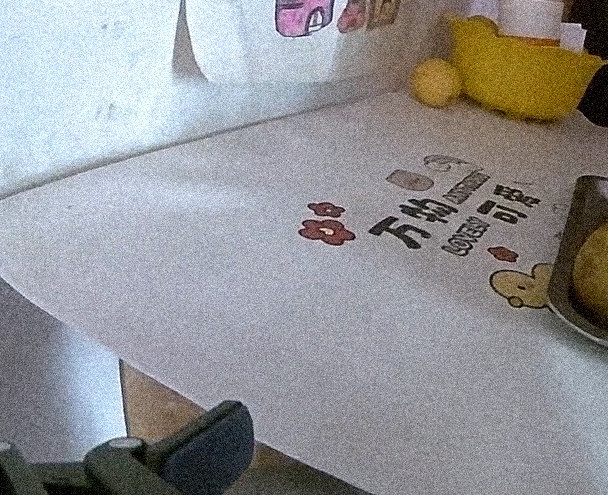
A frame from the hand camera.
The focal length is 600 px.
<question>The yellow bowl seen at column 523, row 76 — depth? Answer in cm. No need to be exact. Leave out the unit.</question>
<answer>64</answer>
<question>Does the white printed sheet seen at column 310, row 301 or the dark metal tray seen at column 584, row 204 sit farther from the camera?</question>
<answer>dark metal tray</answer>
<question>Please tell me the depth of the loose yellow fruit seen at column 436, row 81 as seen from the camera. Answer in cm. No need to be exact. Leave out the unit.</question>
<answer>64</answer>
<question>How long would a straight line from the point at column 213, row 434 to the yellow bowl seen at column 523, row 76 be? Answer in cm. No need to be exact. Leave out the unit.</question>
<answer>63</answer>
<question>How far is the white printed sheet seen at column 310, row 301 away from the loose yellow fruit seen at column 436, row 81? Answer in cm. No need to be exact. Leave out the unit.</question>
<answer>45</answer>
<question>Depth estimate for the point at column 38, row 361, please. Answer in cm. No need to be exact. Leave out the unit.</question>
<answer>35</answer>
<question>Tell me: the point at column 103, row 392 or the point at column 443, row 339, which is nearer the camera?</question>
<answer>point at column 443, row 339</answer>
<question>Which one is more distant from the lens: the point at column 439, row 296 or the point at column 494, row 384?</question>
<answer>point at column 439, row 296</answer>
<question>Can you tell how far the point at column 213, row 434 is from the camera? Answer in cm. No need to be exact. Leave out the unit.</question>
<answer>12</answer>
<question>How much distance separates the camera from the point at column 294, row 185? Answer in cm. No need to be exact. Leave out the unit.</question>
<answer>38</answer>
